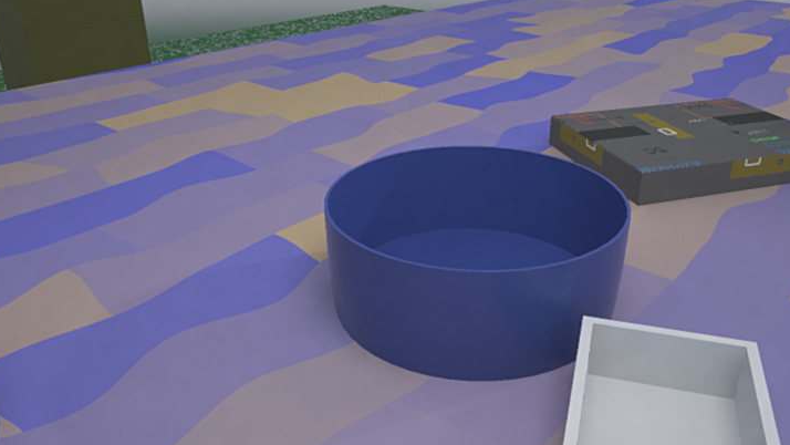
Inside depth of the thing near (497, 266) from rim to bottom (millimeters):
48
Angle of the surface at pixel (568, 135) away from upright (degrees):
0
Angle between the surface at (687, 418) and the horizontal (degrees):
0
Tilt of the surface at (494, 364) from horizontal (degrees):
86
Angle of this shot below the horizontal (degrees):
26
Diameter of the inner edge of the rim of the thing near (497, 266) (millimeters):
130
